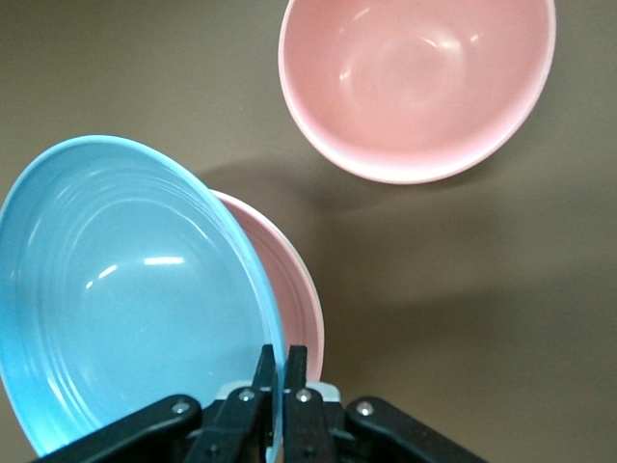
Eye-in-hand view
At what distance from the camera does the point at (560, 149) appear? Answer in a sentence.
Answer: The depth of the point at (560, 149) is 23.1 cm.
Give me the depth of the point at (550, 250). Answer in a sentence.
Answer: The point at (550, 250) is at a depth of 23.7 cm.
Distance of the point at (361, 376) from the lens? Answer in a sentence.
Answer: The point at (361, 376) has a depth from the camera of 27.1 cm.
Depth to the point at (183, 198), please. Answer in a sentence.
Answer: The estimated depth of the point at (183, 198) from the camera is 14.2 cm.
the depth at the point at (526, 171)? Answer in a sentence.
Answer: The distance from the camera to the point at (526, 171) is 23.6 cm.
